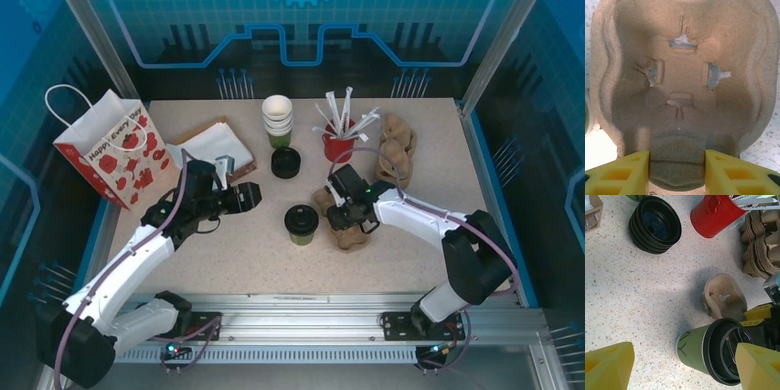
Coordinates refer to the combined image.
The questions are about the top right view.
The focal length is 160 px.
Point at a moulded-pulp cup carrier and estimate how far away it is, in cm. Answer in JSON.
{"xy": [682, 81], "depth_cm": 12.8}
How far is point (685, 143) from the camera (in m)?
0.086
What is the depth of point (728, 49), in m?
0.111
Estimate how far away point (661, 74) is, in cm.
12.7
